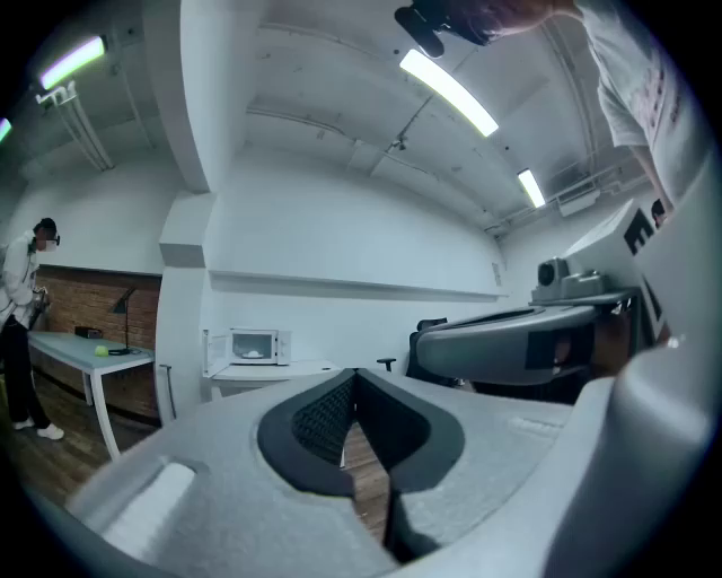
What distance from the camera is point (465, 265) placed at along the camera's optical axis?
273.3 cm

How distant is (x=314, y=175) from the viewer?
1.831 meters

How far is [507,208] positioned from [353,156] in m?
3.680

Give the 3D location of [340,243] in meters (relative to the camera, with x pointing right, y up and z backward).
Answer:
(-0.199, 0.453, -1.761)

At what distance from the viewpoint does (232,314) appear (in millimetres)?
1308

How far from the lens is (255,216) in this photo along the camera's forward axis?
4.716 ft

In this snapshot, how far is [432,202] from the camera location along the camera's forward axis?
2.768 metres

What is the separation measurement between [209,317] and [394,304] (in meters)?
1.941

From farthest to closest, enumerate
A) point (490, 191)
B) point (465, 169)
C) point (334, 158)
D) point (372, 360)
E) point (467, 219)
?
point (467, 219) > point (490, 191) > point (465, 169) > point (334, 158) > point (372, 360)

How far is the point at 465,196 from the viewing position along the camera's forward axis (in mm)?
2529

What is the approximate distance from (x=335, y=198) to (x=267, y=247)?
1.000 m

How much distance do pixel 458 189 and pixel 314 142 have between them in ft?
7.897

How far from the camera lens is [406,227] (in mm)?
2277

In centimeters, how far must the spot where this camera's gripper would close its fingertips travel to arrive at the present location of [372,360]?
183.7

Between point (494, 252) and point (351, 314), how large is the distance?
4096 millimetres

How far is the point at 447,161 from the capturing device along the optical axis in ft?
7.115

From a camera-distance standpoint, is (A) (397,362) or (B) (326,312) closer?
(B) (326,312)

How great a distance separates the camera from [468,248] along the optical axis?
9.674 feet

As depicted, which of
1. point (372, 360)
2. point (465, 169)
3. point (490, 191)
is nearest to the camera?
point (372, 360)

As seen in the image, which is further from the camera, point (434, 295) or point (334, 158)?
point (434, 295)

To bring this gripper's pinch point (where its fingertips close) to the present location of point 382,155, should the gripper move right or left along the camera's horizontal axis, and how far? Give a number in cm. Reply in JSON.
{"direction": "right", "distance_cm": 30.5}

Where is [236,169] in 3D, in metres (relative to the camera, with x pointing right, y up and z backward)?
(-1.351, 1.283, -1.417)

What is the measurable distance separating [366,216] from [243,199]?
4.552 feet

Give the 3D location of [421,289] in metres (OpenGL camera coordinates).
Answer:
(0.846, -0.048, -2.227)

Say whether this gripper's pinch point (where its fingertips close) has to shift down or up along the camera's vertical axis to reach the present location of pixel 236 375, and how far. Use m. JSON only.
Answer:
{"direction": "down", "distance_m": 0.463}

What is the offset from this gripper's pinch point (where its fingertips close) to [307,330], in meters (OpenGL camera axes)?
(-0.501, -0.371, -1.455)

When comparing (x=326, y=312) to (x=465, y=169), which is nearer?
(x=326, y=312)
